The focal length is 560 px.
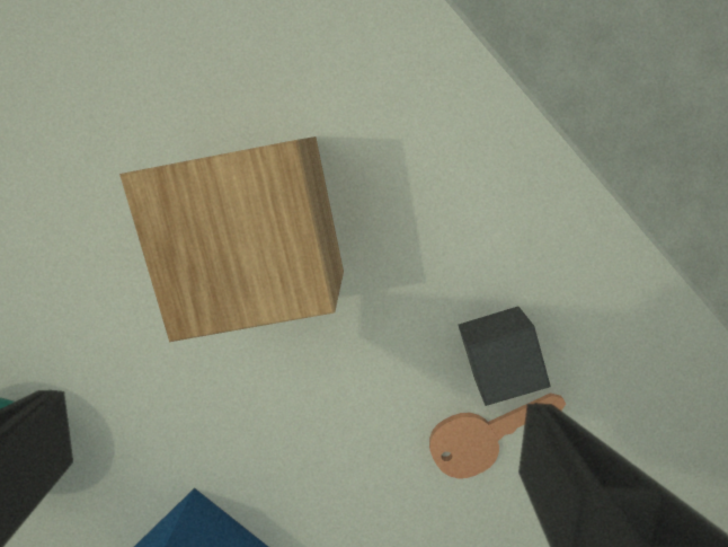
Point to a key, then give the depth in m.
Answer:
[477,439], 0.197 m

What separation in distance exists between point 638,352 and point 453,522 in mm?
91

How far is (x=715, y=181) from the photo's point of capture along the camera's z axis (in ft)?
3.22

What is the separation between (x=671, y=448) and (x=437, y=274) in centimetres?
10.7

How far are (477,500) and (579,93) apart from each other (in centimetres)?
89.6

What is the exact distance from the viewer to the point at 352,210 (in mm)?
181

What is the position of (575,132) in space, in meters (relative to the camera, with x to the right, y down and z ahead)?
(0.363, -0.242, 0.964)

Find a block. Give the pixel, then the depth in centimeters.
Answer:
(504, 355), 17.0 centimeters

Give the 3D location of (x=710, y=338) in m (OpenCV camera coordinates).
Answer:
(0.118, 0.022, 0.190)

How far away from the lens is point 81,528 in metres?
0.21

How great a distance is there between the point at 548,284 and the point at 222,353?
112 mm

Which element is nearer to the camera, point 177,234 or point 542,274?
point 177,234

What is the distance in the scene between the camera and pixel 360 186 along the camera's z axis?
179 millimetres

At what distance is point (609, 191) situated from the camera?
0.18 metres

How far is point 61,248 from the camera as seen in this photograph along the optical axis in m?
0.19

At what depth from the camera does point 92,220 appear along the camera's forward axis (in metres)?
0.18

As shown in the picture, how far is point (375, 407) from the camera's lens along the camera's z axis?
0.651 feet

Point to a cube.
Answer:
(238, 238)
